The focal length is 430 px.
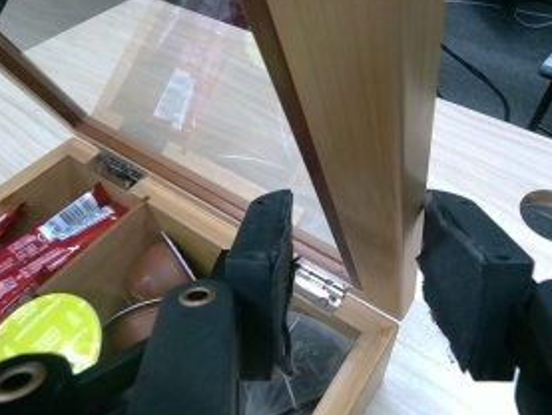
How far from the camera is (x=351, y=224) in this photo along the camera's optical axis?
0.101 metres

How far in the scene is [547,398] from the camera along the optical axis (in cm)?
6.1

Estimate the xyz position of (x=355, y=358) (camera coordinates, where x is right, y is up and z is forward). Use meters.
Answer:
(0.033, -0.062, 0.179)

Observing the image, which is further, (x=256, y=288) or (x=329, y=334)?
(x=329, y=334)

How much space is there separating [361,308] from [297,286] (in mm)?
31

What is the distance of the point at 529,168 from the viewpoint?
33.3 cm

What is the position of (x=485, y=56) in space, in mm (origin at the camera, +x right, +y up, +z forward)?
(756, 544, 1477)

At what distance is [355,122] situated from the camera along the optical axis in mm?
70

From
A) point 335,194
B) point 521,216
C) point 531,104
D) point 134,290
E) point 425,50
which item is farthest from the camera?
point 531,104

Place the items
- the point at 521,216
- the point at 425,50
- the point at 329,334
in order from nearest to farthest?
the point at 425,50
the point at 329,334
the point at 521,216

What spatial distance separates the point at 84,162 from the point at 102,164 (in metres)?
0.010

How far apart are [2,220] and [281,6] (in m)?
0.234

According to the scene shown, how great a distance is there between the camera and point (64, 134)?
0.404 meters

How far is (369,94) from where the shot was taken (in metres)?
0.064

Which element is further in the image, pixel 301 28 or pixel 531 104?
pixel 531 104

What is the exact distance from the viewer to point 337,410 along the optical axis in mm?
168

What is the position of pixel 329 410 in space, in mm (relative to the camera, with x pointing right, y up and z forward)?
(21, -78, 168)

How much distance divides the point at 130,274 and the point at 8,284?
5.4 cm

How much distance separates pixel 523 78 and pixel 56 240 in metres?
1.553

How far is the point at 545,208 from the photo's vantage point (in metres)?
0.317

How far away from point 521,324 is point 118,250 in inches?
8.49

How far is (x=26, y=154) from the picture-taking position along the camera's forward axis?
391 mm
